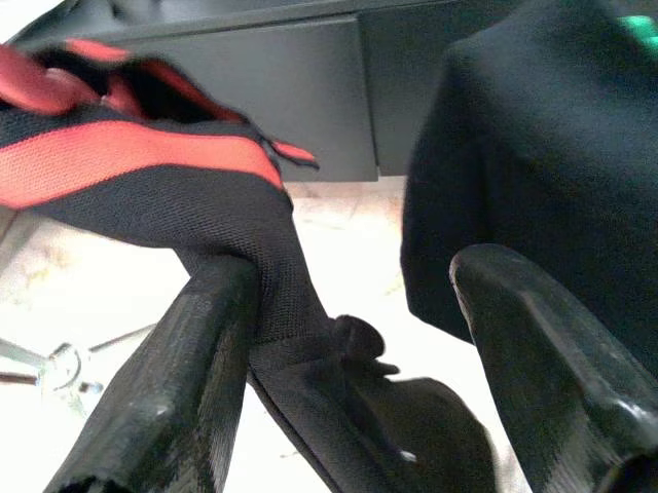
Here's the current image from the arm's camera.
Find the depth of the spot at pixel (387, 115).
about 61.5 cm
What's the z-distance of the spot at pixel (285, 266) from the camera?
about 10.3 cm
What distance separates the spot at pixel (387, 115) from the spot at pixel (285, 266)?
about 55.7 cm
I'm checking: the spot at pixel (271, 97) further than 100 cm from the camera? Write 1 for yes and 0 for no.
0
